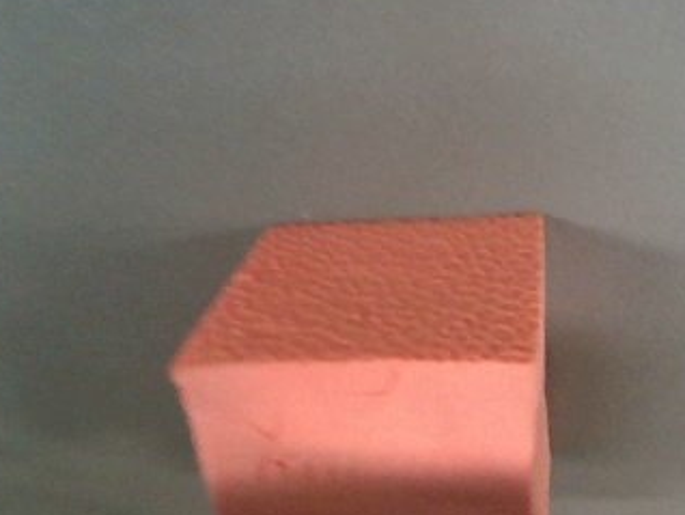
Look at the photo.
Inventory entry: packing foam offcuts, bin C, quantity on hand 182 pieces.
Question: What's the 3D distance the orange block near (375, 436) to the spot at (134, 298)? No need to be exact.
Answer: approx 90 mm

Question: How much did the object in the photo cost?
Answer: I can't tell its price from the photo.

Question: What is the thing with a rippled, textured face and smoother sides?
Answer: It is a reddish-orange block that looks like foam.

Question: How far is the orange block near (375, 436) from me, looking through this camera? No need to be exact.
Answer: It's 144 mm away.

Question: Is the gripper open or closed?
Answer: Can't tell, no gripper is visible.

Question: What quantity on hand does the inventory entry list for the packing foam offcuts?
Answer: 182 pieces

